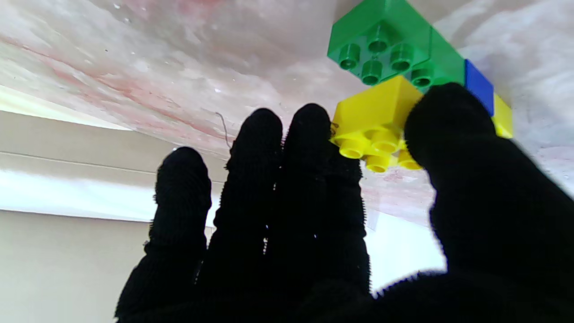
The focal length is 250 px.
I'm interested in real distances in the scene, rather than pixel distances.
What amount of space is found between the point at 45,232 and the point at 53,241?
16 mm

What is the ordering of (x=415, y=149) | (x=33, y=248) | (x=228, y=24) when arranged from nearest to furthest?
(x=415, y=149) → (x=228, y=24) → (x=33, y=248)

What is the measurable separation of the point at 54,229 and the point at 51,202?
0.124 ft

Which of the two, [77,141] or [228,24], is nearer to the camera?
[228,24]

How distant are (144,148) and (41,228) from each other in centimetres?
17.2

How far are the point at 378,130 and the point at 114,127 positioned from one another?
1.417ft

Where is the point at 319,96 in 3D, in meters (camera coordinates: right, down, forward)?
(0.032, -0.051, 0.195)

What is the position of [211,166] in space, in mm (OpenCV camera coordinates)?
(-128, 11, 465)

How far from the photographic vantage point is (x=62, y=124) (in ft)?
1.199

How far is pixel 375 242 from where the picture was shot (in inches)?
26.28

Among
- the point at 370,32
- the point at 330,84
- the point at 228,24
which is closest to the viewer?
the point at 370,32

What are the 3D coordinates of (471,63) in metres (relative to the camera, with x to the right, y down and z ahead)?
(0.103, -0.052, 0.129)

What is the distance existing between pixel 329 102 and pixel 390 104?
0.371 ft

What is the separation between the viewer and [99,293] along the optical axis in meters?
0.349

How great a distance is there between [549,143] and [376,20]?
0.195 m

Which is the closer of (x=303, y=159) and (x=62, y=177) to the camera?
(x=303, y=159)

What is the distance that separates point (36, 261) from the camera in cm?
32.2

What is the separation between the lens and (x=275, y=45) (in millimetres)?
148

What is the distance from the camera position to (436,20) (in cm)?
11.2

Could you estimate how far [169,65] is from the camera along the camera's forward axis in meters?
0.197

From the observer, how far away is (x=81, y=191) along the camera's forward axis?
35.9 cm

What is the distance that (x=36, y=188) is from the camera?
0.333 meters

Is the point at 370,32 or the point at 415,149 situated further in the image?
the point at 370,32
